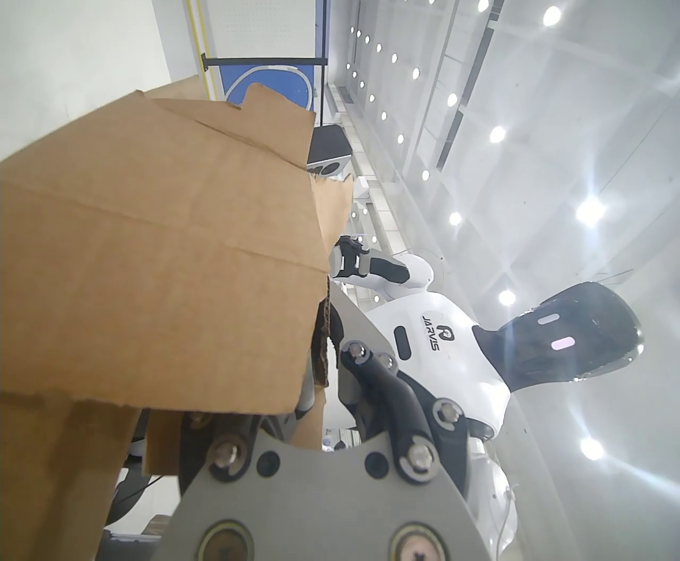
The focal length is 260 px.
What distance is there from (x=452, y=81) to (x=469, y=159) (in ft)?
5.058

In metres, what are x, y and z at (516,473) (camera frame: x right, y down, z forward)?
(3.087, 3.036, 3.816)

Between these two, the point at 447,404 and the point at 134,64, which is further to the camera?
the point at 134,64

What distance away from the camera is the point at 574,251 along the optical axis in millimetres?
3510

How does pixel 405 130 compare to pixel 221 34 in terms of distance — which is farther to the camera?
pixel 405 130

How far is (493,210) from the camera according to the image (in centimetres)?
456.0

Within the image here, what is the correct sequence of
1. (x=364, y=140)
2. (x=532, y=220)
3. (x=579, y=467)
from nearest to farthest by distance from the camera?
1. (x=579, y=467)
2. (x=532, y=220)
3. (x=364, y=140)

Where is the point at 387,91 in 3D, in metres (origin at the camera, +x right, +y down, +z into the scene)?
(1.586, -4.944, 6.278)

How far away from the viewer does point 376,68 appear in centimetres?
633.0

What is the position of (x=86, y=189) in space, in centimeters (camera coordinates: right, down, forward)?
(-6.2, -2.5, 6.2)

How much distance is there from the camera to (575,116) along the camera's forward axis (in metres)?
3.293

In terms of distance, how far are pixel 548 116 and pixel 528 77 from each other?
699mm

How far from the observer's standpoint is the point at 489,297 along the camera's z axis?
459.4cm

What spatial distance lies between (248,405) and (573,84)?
5.573 m

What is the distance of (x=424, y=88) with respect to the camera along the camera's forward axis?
17.218 feet

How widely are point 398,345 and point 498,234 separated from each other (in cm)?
514.5

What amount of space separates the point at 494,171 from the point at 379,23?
4.879m

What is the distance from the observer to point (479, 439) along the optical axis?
0.425 m

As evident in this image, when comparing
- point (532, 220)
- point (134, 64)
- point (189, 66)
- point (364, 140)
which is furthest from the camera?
point (364, 140)

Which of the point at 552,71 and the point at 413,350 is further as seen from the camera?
the point at 552,71

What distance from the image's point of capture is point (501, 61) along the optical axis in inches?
153.83

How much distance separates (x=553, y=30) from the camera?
10.383 ft

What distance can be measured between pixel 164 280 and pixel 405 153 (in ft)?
23.961
